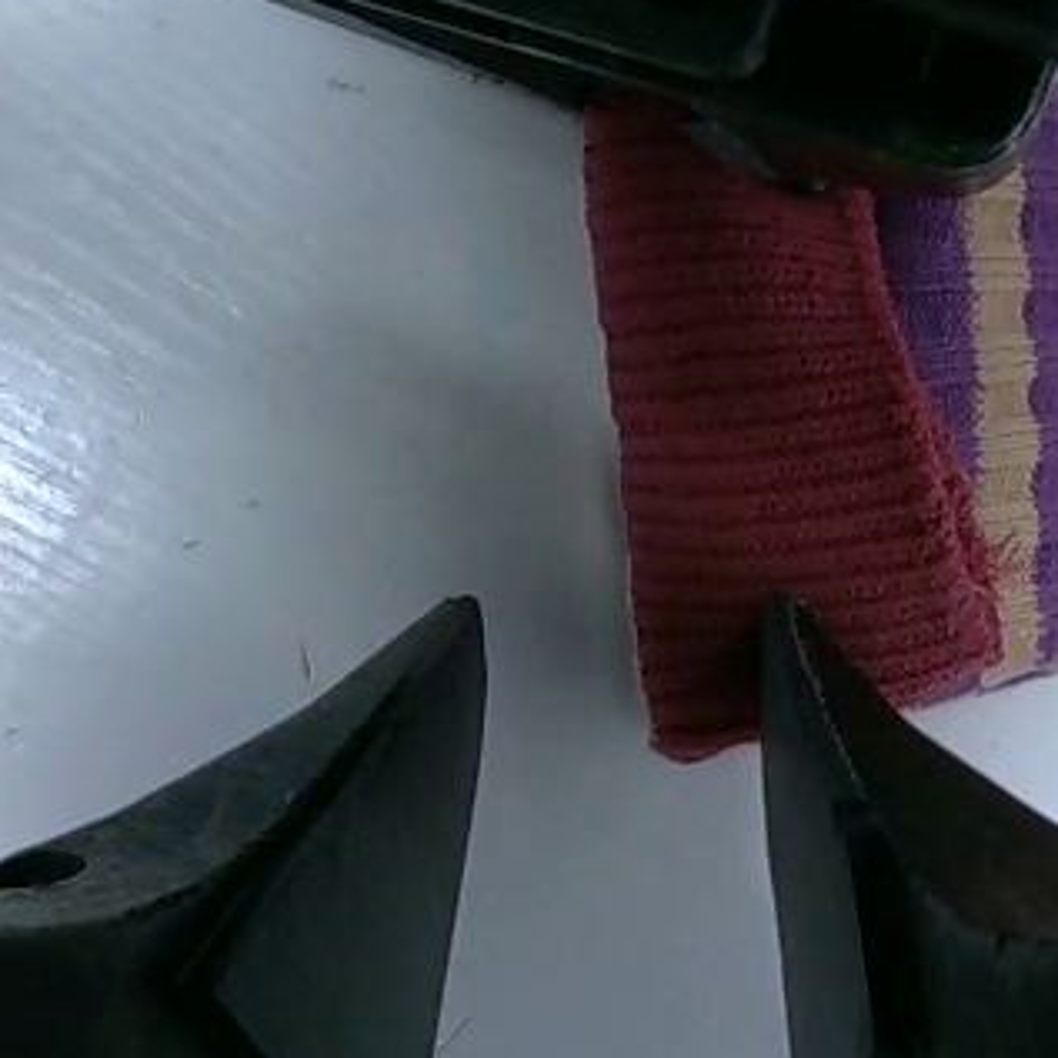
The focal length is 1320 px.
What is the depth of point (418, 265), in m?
0.161
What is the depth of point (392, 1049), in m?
0.102
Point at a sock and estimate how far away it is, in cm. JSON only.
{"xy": [789, 465], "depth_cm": 15.3}
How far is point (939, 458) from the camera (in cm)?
15.8
